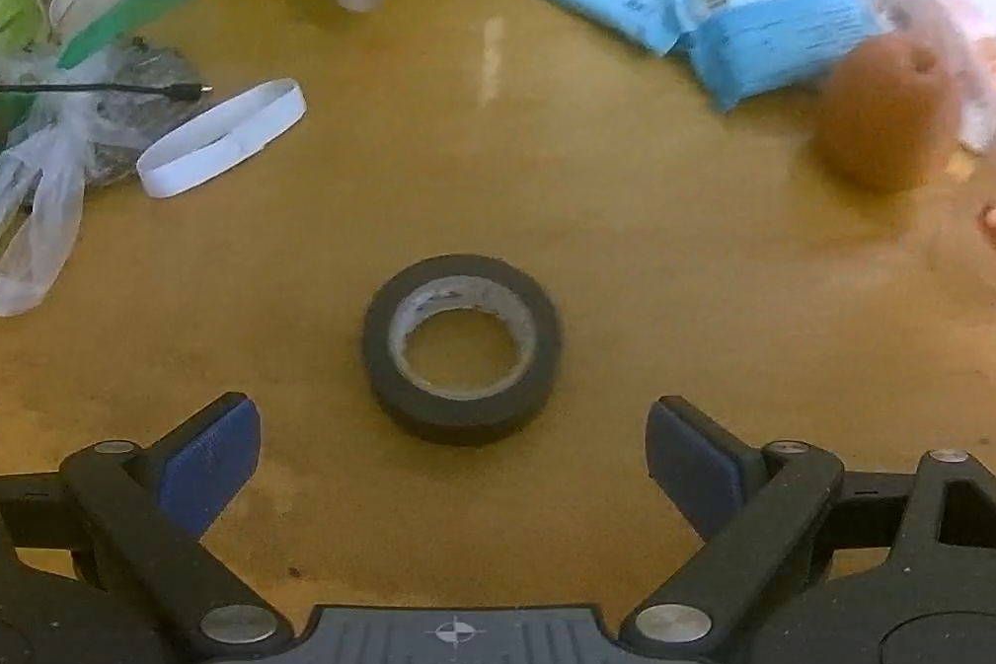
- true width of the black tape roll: 7 cm
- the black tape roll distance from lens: 28 cm
